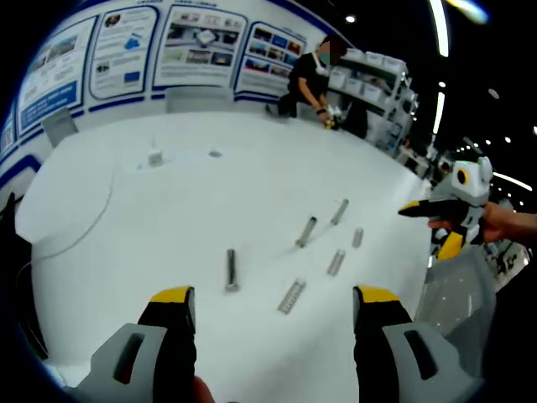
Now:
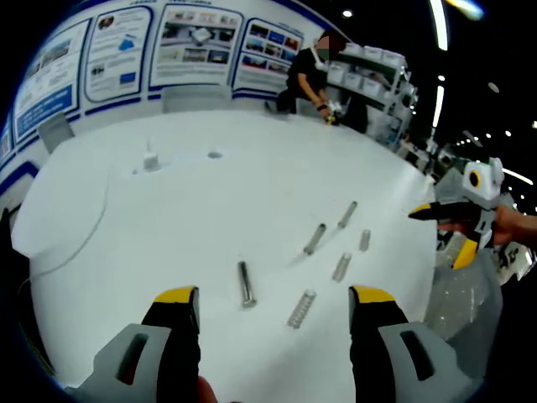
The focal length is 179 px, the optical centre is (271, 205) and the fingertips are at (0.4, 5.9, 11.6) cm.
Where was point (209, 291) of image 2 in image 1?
[199, 281]
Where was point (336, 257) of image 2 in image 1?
[331, 253]
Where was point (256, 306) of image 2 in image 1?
[241, 290]
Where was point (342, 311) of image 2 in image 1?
[336, 303]
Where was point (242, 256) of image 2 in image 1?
[234, 245]
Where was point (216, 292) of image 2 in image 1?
[205, 281]
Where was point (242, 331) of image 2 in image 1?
[230, 313]
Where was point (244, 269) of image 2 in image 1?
[232, 256]
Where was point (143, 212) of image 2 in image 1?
[146, 204]
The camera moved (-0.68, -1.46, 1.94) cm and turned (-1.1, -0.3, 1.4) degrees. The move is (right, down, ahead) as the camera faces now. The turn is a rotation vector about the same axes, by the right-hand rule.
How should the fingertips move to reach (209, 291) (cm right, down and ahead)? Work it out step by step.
In image 1: (199, 281)
Lens distortion: too large to triangulate
Estimated depth ~ 18.6 cm
Right of the camera ~ -7.4 cm
Down from the camera ~ 10.3 cm
From the fingertips = (right, down, depth) - fingertips = (-7.4, 10.3, 18.6) - (0.4, 5.9, 11.6) = (-7.8, 4.4, 7.0) cm
Would closing now pinch that exact spot? no
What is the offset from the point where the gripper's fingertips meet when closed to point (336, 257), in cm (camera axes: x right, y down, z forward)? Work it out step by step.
In image 1: (331, 253)
Lens distortion: too large to triangulate
Estimated depth ~ 27.1 cm
Right of the camera ~ 10.8 cm
Down from the camera ~ 8.5 cm
From the fingertips = (right, down, depth) - fingertips = (10.8, 8.5, 27.1) - (0.4, 5.9, 11.6) = (10.4, 2.6, 15.5) cm
Would closing now pinch that exact spot? no
